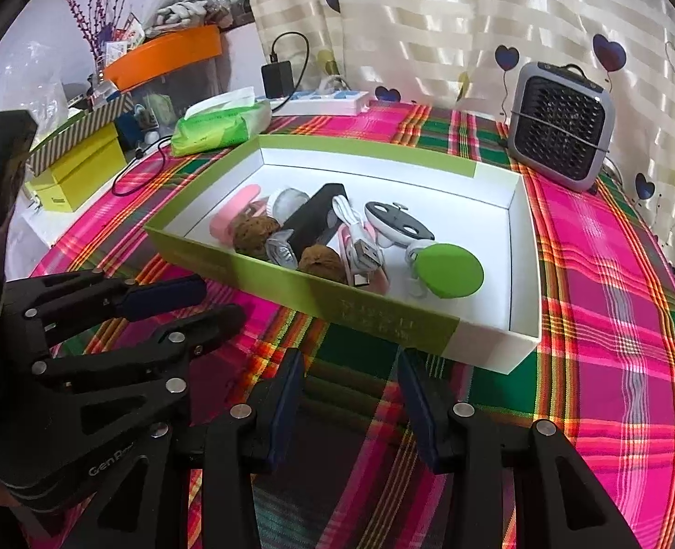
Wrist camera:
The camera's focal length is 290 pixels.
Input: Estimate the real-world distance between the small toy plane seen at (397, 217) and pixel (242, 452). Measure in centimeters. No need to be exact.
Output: Around 15 cm.
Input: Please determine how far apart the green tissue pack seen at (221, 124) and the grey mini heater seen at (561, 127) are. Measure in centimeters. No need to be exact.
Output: Looks like 41 cm.
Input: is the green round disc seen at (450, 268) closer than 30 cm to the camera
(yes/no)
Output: yes
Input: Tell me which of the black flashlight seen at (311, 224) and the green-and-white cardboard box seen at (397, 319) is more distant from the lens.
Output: The black flashlight lies farther out.
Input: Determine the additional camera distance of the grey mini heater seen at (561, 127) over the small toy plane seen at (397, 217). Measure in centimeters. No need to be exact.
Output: Roughly 3 cm.
